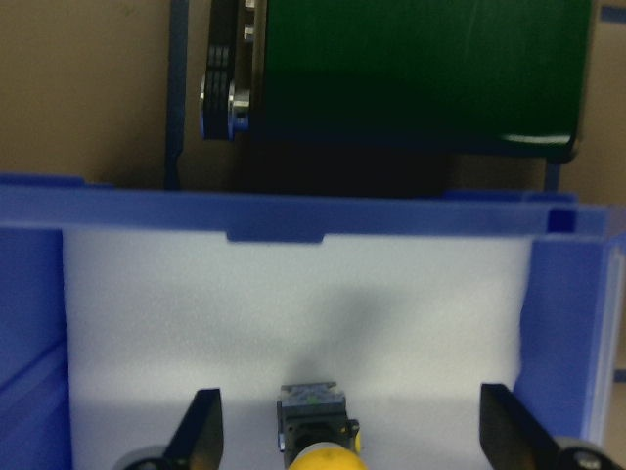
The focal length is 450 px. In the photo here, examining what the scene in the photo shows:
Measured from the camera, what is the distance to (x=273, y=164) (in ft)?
0.893

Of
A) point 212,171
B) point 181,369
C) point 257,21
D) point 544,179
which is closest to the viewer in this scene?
point 257,21

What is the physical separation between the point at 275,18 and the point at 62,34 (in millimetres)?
138

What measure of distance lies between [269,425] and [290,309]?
0.067 meters

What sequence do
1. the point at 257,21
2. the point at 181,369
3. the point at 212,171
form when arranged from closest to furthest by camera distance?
the point at 257,21 → the point at 181,369 → the point at 212,171

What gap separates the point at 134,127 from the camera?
10.51 inches

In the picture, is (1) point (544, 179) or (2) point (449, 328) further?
(1) point (544, 179)

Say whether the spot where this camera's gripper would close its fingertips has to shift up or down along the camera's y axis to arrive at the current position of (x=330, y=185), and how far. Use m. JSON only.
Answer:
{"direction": "up", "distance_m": 0.087}

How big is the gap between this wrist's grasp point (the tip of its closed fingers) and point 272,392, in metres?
0.107

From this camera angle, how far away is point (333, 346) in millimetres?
256

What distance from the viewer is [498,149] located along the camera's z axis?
8.95 inches

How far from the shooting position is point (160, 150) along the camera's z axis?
269mm

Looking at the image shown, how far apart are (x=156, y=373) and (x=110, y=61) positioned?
180mm

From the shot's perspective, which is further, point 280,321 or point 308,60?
point 280,321

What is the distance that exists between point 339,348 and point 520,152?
5.55 inches

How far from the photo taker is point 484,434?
0.471 feet

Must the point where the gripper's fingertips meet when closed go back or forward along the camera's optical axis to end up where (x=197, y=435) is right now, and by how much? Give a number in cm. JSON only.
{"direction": "back", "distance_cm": 4.2}

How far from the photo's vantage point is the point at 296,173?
273mm

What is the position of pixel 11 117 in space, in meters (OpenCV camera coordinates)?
(-0.175, -0.068, 0.261)

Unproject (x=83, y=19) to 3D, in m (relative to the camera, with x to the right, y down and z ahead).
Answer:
(-0.134, -0.125, 0.261)

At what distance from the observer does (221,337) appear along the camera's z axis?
0.819ft

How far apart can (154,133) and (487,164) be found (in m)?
0.204

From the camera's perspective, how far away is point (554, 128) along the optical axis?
227 millimetres

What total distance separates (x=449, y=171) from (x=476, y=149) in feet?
0.175

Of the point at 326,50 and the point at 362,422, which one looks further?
the point at 362,422

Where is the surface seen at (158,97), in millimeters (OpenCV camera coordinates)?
(-91, -81, 266)

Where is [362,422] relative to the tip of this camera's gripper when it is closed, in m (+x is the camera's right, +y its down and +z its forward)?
(0.016, 0.051, 0.103)
